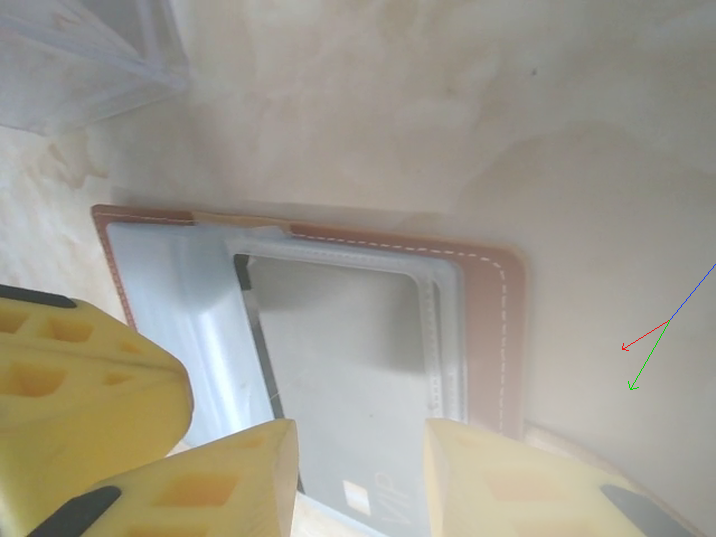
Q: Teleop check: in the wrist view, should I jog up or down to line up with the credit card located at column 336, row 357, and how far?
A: 5 millimeters up
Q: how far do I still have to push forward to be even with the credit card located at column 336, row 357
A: ~22 millimeters
